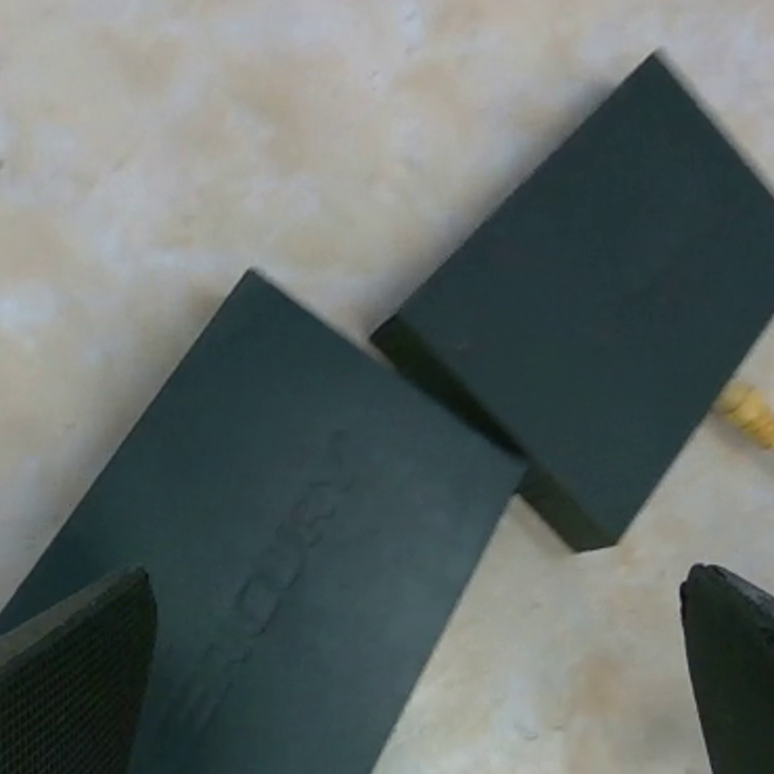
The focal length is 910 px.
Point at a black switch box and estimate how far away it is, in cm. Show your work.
Position in the image: (574, 331)
Endpoints: (508, 197), (712, 398)
Size in the image = √((712 - 508)² + (398 - 197)²) = 286 px
Real size ≈ 9.7 cm
Depth = focal length × real size / size in the image = 910 × 9.7 / 286 = 30.9 cm
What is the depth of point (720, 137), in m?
0.336
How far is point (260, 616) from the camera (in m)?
0.231
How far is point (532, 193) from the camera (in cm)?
29.3
